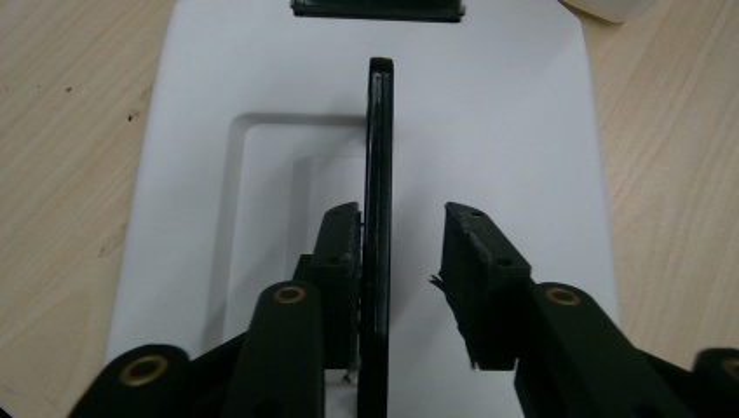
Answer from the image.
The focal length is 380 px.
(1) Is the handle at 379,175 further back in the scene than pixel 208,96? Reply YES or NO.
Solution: NO
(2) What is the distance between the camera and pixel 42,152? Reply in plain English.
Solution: The depth is 170 millimetres.
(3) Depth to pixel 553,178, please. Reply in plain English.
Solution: 144 millimetres or so.
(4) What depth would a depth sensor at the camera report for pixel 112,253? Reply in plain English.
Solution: It's about 161 millimetres away.
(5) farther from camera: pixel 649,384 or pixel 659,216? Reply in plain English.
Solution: That would be pixel 659,216.
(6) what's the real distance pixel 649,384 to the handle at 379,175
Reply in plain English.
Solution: That's roughly 65 millimetres.
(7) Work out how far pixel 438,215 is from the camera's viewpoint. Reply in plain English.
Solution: Roughly 141 millimetres from the viewpoint.
